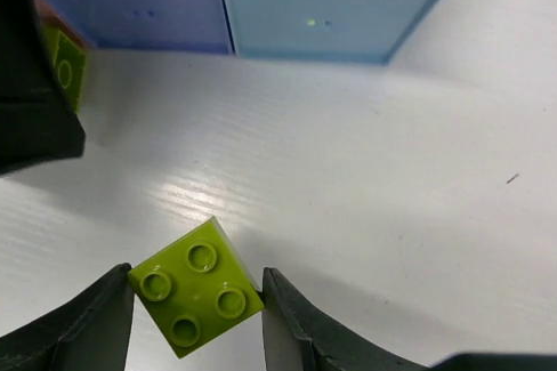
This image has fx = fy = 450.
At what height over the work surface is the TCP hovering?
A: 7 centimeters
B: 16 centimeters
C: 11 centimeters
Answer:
A
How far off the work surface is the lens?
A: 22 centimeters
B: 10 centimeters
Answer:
A
